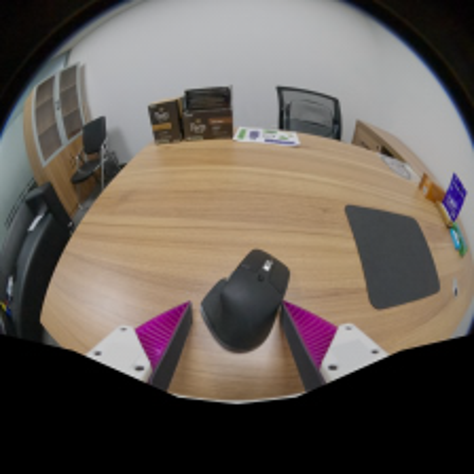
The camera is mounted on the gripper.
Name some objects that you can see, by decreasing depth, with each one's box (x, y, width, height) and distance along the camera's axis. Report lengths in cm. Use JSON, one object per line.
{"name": "black office chair", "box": [277, 87, 66, 53], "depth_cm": 78.9}
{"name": "brown cardboard box", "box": [182, 108, 51, 32], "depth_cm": 46.3}
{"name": "brown cardboard box", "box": [148, 97, 34, 47], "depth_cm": 43.0}

